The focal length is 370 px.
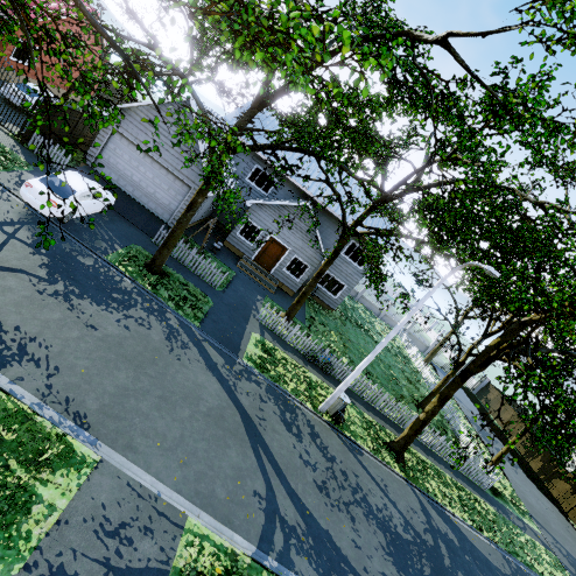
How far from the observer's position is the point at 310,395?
55.5 feet

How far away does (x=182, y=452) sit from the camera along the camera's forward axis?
32.3ft

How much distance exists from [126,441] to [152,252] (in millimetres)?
10297

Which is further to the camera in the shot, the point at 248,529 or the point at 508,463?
the point at 508,463

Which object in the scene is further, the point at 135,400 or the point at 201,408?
the point at 201,408

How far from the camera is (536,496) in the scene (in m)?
27.8

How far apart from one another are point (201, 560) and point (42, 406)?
4.65 m

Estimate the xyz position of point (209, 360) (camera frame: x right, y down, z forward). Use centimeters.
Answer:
(-289, 261, 1386)

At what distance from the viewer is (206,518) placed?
8.94m

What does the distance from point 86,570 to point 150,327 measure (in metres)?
7.49

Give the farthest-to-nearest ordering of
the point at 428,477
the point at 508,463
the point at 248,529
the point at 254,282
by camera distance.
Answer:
the point at 508,463 → the point at 254,282 → the point at 428,477 → the point at 248,529

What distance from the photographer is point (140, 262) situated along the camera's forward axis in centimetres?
1588

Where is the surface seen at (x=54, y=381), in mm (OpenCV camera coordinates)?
(-5518, 2176, 8916)

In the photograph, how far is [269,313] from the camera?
1926 cm

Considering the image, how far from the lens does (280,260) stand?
2539 cm

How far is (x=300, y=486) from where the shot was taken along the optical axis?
1186 cm

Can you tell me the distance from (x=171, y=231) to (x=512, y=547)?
21.1 metres

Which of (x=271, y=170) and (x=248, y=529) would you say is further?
(x=271, y=170)

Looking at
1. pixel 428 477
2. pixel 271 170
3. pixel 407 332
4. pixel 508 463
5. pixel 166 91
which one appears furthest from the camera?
pixel 407 332

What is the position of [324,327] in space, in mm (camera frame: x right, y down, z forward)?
(2448, 2516, 25380)

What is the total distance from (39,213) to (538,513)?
32.3 m

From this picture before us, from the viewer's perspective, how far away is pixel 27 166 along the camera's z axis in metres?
16.0

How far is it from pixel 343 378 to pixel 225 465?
1133 centimetres
